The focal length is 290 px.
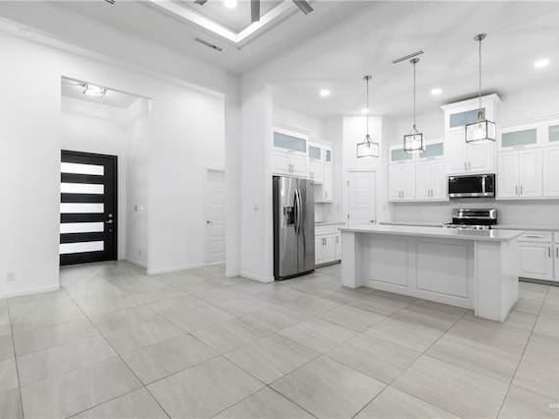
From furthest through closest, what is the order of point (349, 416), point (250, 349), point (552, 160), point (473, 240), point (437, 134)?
1. point (437, 134)
2. point (552, 160)
3. point (473, 240)
4. point (250, 349)
5. point (349, 416)

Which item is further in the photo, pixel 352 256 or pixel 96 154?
pixel 96 154

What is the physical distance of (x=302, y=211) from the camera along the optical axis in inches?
202

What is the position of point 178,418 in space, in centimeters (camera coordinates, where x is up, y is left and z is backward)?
(-121, 58, -169)

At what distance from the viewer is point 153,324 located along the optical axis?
3.09 meters

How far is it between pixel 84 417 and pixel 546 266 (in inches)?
238

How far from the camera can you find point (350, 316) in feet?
10.4

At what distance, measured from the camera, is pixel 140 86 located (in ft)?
17.7

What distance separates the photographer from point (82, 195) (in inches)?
250

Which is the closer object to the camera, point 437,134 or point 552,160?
point 552,160

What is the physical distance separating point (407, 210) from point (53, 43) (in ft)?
24.0

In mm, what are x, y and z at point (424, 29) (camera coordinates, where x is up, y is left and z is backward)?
(2131, -1718, -3308)

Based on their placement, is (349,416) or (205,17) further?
(205,17)

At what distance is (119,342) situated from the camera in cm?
268

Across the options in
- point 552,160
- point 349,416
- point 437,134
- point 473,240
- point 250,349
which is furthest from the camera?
point 437,134

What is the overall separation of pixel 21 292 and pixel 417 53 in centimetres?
649

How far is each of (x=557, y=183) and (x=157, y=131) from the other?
714 cm

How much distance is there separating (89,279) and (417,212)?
679 cm

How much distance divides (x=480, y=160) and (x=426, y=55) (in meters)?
2.50

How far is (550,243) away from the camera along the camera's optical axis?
14.4ft

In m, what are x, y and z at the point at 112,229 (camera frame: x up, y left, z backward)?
(-0.46, 3.83, -6.76)

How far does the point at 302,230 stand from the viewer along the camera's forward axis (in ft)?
16.9

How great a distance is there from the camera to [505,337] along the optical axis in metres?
2.58
